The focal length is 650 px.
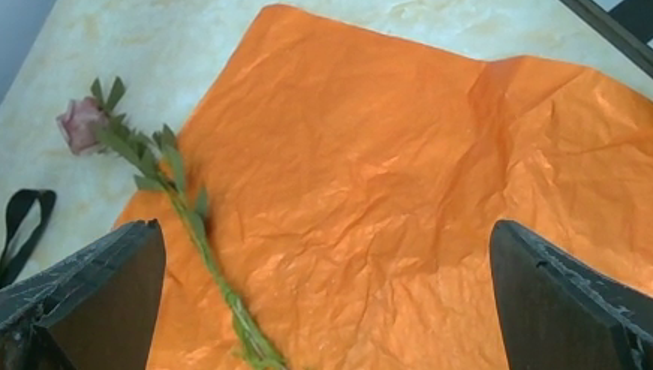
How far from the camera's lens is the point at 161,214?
0.56 metres

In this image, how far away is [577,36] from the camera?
44.2 centimetres

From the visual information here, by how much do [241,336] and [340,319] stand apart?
0.244 feet

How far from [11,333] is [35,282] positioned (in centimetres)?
2.2

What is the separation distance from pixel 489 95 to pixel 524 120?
0.05m

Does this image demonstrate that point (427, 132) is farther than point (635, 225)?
Yes

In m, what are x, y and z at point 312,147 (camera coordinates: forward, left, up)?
(0.514, 0.011, 0.030)

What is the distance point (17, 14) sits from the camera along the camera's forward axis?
848 mm

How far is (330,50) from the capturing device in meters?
0.55

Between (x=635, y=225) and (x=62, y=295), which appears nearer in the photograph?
(x=62, y=295)

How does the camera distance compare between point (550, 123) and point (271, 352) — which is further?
point (271, 352)

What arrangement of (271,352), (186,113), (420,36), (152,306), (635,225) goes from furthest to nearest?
(186,113)
(420,36)
(271,352)
(635,225)
(152,306)

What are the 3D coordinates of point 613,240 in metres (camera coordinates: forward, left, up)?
(0.357, -0.159, -0.030)

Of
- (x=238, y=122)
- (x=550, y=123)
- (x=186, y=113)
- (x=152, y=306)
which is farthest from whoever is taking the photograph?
(x=186, y=113)

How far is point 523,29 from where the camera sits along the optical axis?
18.36 inches

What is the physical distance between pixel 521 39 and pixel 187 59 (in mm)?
333

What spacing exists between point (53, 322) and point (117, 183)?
54.3cm

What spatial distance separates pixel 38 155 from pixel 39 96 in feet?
0.29

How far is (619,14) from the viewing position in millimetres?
392

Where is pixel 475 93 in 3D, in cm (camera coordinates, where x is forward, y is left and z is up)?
(45.7, -10.6, 6.6)

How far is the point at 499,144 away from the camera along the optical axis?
0.41m

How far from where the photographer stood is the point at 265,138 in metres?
0.54

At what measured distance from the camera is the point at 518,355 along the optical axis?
0.419 ft
